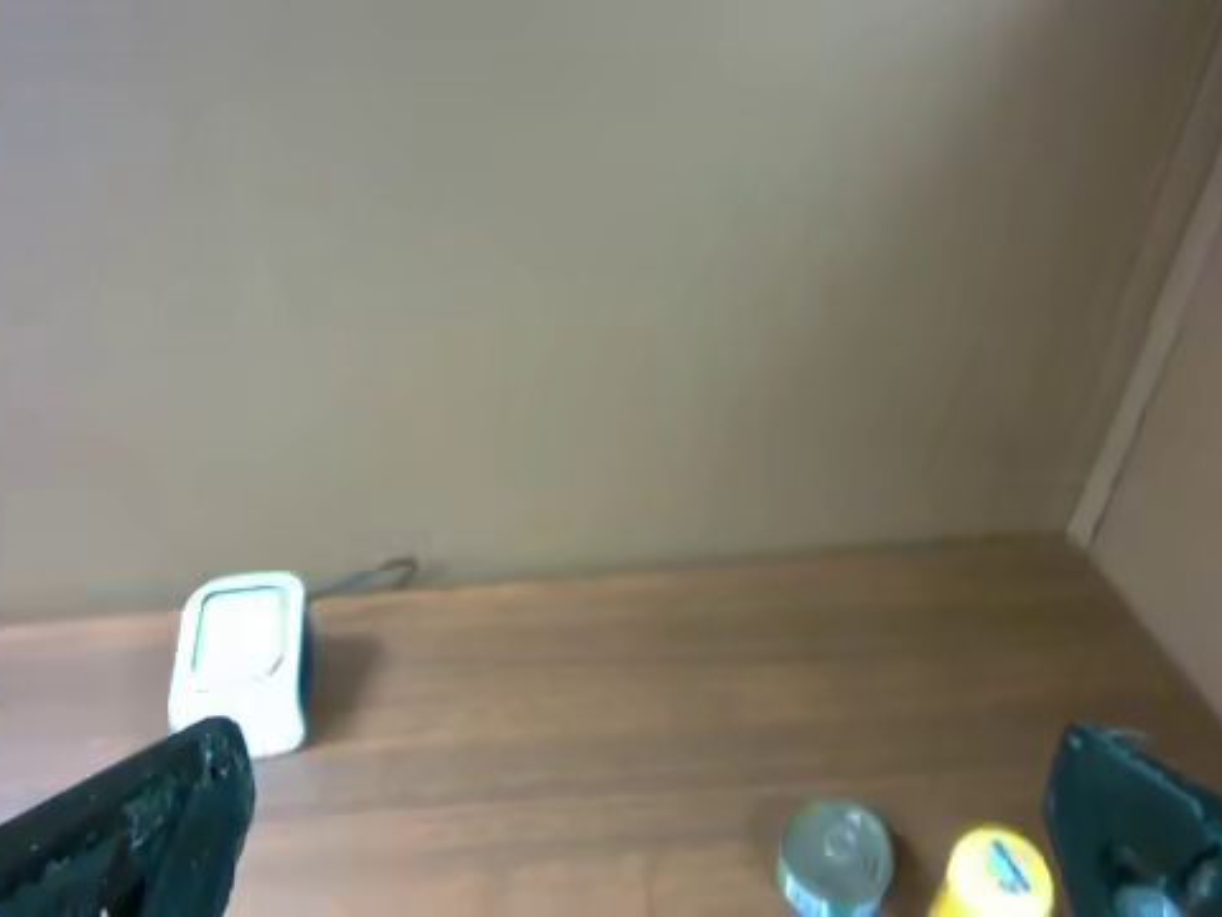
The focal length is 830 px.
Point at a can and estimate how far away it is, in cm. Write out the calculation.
Position in the image: (836, 864)
Opposite edges: (780, 858), (892, 858)
Size in the image = 892 - 780 = 112 px
Real size ≈ 7.3 cm
Distance = focal length * real size / size in the image = 830 * 7.3 / 112 = 54.1 cm
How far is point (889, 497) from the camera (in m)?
0.830
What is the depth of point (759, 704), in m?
0.691
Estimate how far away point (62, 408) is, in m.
0.660
